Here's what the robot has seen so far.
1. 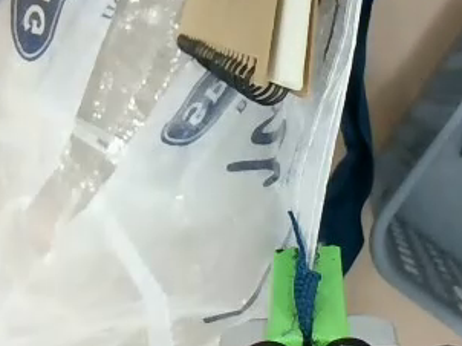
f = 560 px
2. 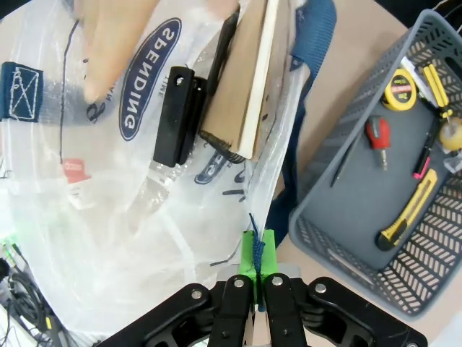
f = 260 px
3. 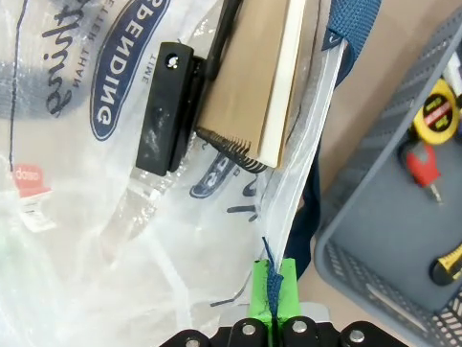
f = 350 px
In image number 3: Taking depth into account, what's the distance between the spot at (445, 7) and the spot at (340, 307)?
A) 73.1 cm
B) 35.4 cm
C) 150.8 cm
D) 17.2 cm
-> B
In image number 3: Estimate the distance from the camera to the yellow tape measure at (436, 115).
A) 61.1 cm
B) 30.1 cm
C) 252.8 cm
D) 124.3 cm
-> B
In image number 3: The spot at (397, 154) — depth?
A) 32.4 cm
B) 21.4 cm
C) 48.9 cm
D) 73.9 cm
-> A
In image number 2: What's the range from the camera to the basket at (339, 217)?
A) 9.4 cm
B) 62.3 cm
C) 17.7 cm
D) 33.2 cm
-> D
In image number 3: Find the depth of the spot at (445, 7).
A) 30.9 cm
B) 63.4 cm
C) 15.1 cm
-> A
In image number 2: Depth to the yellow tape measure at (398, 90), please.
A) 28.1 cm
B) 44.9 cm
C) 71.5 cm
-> A
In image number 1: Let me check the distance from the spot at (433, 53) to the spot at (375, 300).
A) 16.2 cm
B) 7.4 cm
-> A
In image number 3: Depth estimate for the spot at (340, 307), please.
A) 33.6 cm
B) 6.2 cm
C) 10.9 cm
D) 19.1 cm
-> A
